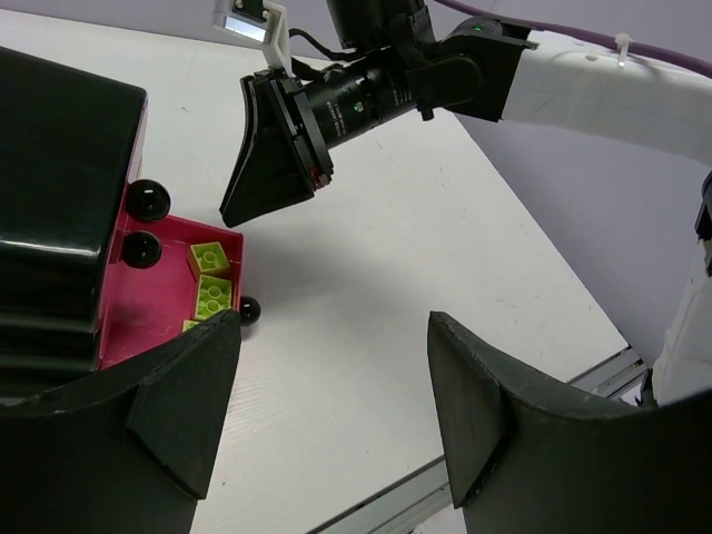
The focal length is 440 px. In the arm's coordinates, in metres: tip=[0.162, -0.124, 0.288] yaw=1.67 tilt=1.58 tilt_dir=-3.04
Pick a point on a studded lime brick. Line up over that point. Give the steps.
Studded lime brick: at (214, 299)
Spot straight below the gripper: (185, 495)
Gap right in the image: about -0.017 m (as if seen from straight overhead; perspective puts the point's pixel right of the landing spot)
Gap up in the image: about 0.163 m
Image right, in the arm's axes = (cos(yaw), sin(yaw)) = (cos(1.67), sin(1.67)) = (-0.099, 0.995)
Image up, in the arm's axes = (-sin(yaw), cos(yaw)) = (-0.995, -0.099)
Move = gap right * image right + gap up * image up = -0.017 * (-0.099, 0.995) + 0.163 * (-0.995, -0.099) = (-0.161, -0.033) m
Target = tip + move = (0.162, -0.124) + (-0.161, -0.033) = (0.001, -0.157) m
Distance to move = sqrt((-0.161)^2 + (-0.033)^2) = 0.164 m
Lined up to begin with (within 0.02 m)? 0.164 >= 0.02, so no
